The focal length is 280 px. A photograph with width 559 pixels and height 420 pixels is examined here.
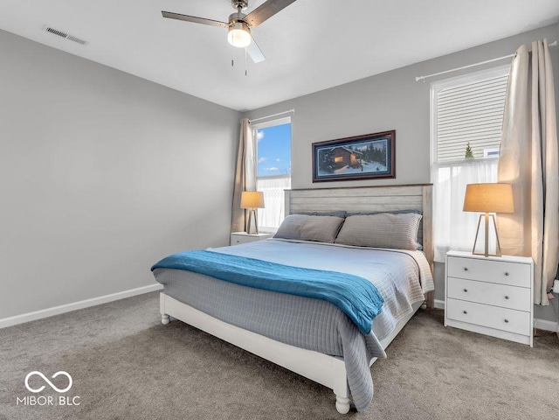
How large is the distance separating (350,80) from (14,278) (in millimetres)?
4142

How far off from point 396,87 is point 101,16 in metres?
2.97

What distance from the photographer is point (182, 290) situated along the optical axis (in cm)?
234

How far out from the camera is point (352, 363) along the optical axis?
1.41 meters

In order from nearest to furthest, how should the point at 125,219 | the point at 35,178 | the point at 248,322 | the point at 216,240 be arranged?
the point at 248,322 < the point at 35,178 < the point at 125,219 < the point at 216,240

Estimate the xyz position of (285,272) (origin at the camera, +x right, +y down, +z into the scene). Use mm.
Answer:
(38, 420, 1904)

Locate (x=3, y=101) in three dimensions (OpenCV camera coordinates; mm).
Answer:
(-2472, -968, 2539)

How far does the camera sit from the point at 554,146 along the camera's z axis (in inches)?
91.2

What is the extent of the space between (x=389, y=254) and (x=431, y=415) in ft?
4.22

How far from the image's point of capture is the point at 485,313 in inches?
91.9

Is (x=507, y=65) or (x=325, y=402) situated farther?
(x=507, y=65)

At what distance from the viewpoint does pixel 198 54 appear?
115 inches

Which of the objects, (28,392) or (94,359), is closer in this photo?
(28,392)

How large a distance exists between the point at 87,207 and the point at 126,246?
23.9 inches

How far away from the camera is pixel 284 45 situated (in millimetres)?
2760

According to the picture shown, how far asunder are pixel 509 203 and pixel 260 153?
3386mm

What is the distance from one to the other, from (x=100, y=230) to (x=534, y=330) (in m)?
4.34

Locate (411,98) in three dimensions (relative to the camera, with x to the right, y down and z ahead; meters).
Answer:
(1.48, -1.24, 3.16)

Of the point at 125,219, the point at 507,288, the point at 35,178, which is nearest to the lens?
the point at 507,288

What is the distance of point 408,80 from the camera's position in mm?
3178

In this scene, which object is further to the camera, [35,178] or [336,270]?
[35,178]

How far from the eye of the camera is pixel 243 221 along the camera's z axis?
4637 millimetres

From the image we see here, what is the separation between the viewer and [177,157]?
388cm
